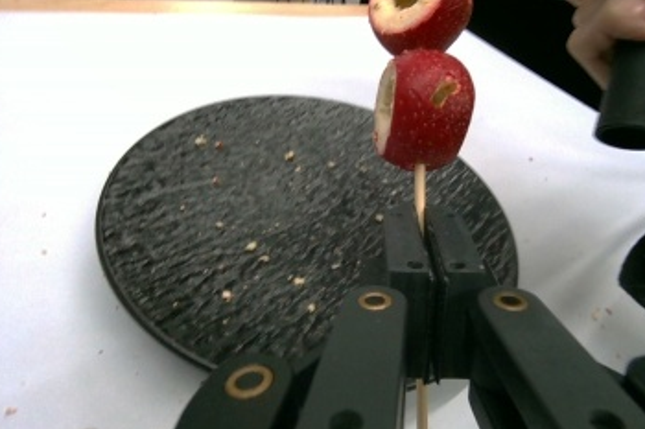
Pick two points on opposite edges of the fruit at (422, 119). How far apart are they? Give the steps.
Real span ≈ 2.4 cm
Edges: (416, 164), (432, 49)
Apparent span = √((432 − 416)² + (164 − 49)²) = 116 px
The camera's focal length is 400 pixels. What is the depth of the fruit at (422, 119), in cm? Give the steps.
Distance from the camera = focal length × real span / apparent span = 400 × 2.4 / 116 = 8.3 cm
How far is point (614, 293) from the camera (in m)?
0.248
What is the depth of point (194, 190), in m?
0.204
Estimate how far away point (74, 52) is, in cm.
28.9
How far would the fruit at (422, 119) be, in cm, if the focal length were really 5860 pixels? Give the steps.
Distance from the camera = focal length × real span / apparent span = 5860 × 2.4 / 116 = 121.2 cm
